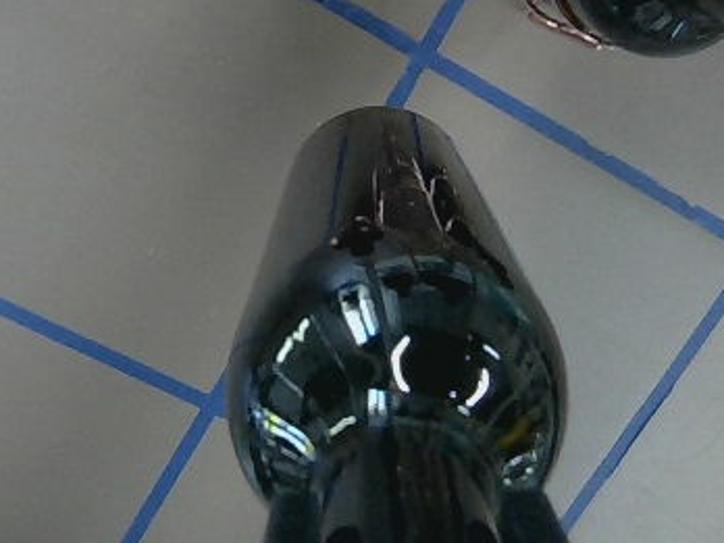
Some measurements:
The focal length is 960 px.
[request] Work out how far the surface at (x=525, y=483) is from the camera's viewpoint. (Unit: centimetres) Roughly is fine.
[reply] ~19 centimetres.
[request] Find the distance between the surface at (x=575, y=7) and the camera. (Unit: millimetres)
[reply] ~388 millimetres.
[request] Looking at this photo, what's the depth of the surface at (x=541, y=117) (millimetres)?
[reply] ~536 millimetres.
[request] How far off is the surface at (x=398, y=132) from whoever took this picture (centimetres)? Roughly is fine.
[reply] ~30 centimetres.
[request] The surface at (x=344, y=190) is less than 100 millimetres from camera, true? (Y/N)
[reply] N.
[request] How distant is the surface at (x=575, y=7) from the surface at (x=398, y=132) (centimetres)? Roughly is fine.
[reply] ~13 centimetres.
